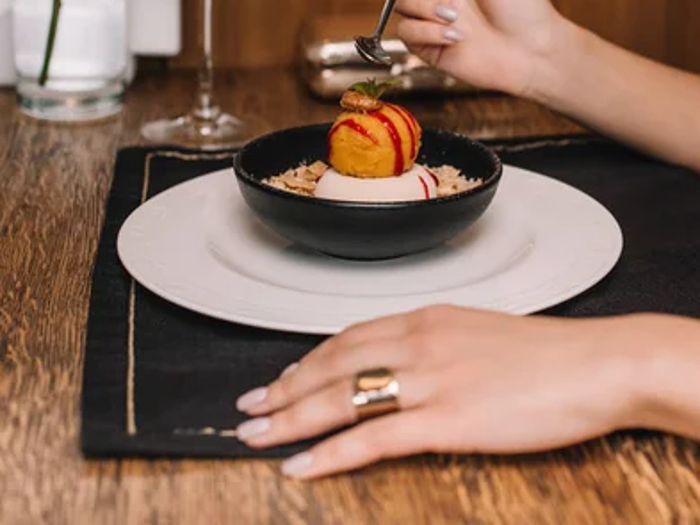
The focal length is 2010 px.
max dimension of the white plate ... 26.7 centimetres.
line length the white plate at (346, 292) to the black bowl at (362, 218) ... 4.0 centimetres.
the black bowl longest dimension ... 13.2 centimetres.
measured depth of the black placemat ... 98.1 centimetres.
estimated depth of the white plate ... 104.1 centimetres.
